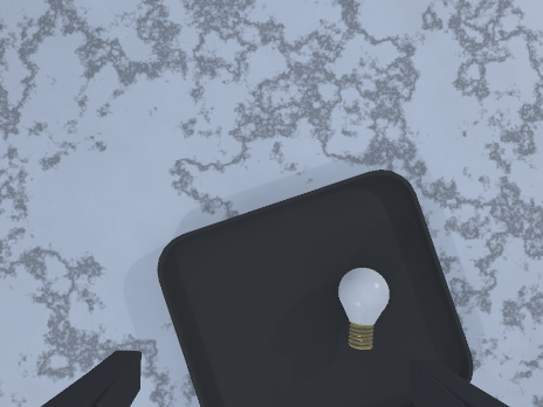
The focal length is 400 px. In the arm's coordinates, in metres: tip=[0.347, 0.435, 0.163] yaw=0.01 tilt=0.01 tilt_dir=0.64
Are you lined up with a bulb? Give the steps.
Bulb: pixel (363, 303)
Spot straight below the gripper: (261, 303)
Gap right in the picture ≈ 0.046 m
Gap up in the picture ≈ 0.007 m
Picture right, in the arm's axes = (cos(yaw), sin(yaw)) = (cos(0.01), sin(0.01)) = (1.000, 0.010)
Picture up, in the arm's axes = (-sin(yaw), cos(yaw)) = (-0.010, 1.000)
Move = gap right × picture right + gap up × picture up = 0.046 × (1.000, 0.010) + 0.007 × (-0.010, 1.000) = (0.046, 0.007) m
New position = tip + move = (0.347, 0.435) + (0.046, 0.007) = (0.393, 0.442) m
Distance to move = √(0.046² + 0.007²) = 0.047 m
Lined up (within 0.02 m)? 0.047 ≥ 0.02, so no
